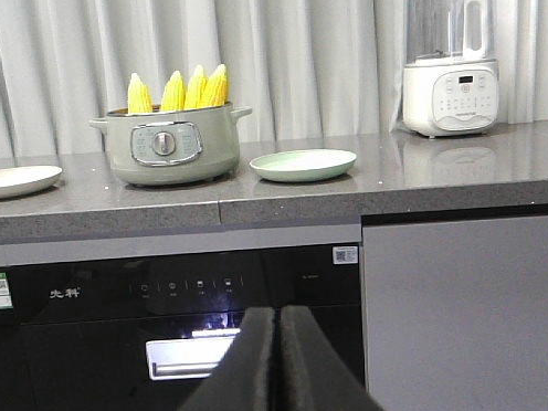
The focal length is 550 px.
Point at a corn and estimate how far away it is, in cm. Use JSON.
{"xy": [174, 94], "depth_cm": 110.5}
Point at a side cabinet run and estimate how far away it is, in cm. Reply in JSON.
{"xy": [497, 316], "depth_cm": 92.4}
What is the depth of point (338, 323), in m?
0.937
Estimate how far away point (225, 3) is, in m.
1.402
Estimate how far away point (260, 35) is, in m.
1.392
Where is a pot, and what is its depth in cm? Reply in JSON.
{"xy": [188, 145], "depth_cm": 94.1}
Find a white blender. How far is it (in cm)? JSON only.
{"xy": [451, 84], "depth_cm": 122.5}
